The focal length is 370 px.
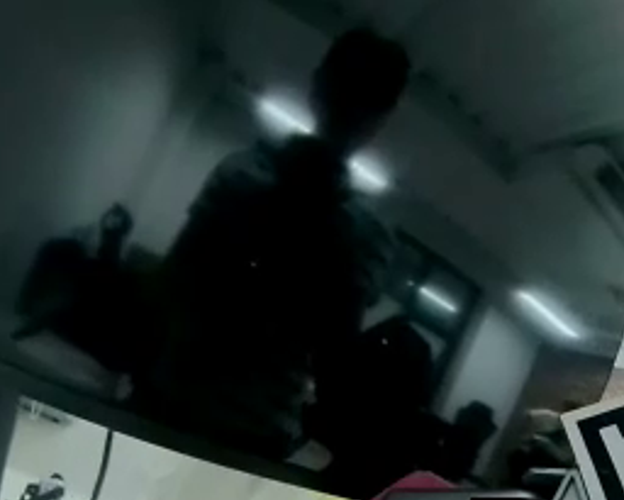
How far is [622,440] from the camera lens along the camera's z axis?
120 mm

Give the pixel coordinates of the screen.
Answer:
(157, 130)

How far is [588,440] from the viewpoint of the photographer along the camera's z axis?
0.128m

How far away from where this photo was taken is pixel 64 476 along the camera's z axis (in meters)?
1.286

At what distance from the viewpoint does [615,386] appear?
3.645 meters

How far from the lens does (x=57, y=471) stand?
1.290 m
